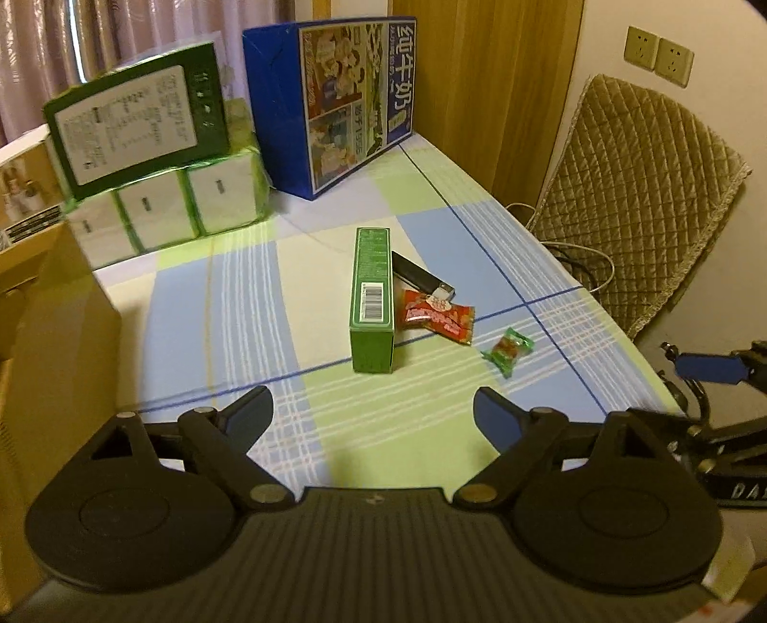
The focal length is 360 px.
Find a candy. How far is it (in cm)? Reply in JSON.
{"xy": [512, 344], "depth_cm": 28.5}
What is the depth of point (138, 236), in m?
0.356
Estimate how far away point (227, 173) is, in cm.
35.1
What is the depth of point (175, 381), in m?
0.267
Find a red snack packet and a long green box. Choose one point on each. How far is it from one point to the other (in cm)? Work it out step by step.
Red snack packet: at (440, 317), depth ≈ 30.0 cm
Long green box: at (371, 314), depth ≈ 24.8 cm
Difference in the image plane ≈ 5.8 cm
Depth difference = 30.0 − 24.8 = 5.2 cm
Straight-line distance = √(difference in the image plane² + depth difference²) = √(5.8² + 5.2²) = 7.8 cm
